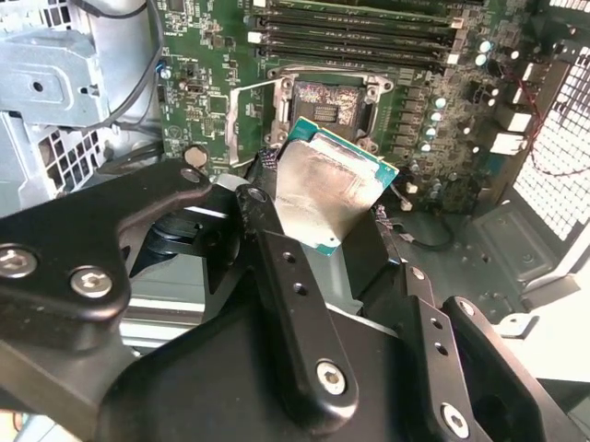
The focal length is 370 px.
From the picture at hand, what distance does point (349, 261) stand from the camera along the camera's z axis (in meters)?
0.147

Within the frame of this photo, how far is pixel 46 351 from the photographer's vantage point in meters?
0.056

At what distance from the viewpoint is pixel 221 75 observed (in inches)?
11.70

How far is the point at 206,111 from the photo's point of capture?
1.035ft

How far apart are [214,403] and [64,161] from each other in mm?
298

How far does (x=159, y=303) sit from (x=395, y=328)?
184 mm

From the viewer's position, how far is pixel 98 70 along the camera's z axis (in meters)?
0.226

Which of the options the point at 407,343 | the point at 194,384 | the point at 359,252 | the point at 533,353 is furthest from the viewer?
the point at 533,353

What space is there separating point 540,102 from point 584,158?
0.065 m

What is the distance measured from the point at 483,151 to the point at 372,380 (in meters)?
0.314

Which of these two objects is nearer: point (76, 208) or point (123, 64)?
point (76, 208)

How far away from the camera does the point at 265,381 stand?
0.207 feet

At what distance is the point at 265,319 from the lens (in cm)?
7.5

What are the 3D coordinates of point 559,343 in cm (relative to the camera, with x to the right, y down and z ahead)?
(18.8, 8.8, 25.6)

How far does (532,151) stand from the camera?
0.946ft

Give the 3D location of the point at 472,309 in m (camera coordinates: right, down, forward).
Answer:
(0.055, 0.028, 0.111)

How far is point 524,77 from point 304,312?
0.301m

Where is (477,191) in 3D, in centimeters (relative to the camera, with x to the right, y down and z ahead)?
(16.9, -2.6, 33.2)

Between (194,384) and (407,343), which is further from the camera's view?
(407,343)

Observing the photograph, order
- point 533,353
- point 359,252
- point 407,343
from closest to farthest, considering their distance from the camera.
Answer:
point 407,343 < point 359,252 < point 533,353

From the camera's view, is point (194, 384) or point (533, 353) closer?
point (194, 384)

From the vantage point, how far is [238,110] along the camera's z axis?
1.028ft

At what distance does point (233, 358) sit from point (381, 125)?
289 millimetres
